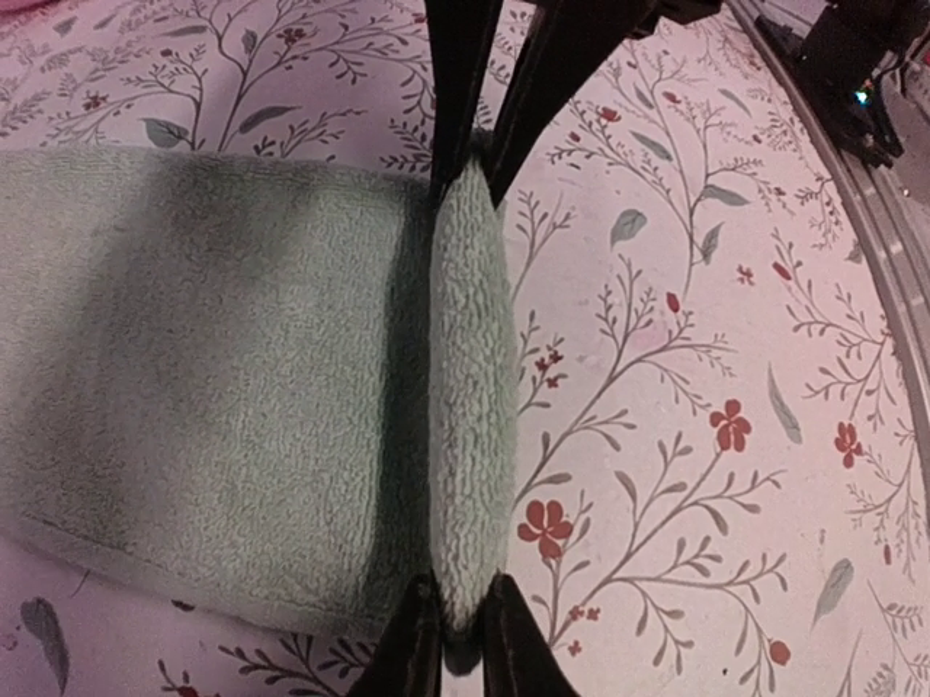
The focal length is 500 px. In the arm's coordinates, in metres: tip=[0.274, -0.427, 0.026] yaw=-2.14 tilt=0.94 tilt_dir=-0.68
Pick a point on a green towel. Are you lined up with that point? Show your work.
Green towel: pixel (214, 315)
Going straight down, the gripper lands at: (462, 592)
Error right in the picture ≈ -0.067 m
Error up in the picture ≈ 0.068 m
Picture right, in the arm's axes = (cos(yaw), sin(yaw)) = (cos(-2.14), sin(-2.14)) = (-0.539, -0.842)
Picture up, in the arm's axes = (-sin(yaw), cos(yaw)) = (0.842, -0.539)
Move = error right × picture right + error up × picture up = -0.067 × (-0.539, -0.842) + 0.068 × (0.842, -0.539) = (0.093, 0.020) m
Target = tip + move = (0.274, -0.427) + (0.093, 0.020) = (0.367, -0.407) m
Distance to move = √(0.093² + 0.020²) = 0.095 m
Lined up (within 0.02 m)? 0.095 ≥ 0.02, so no
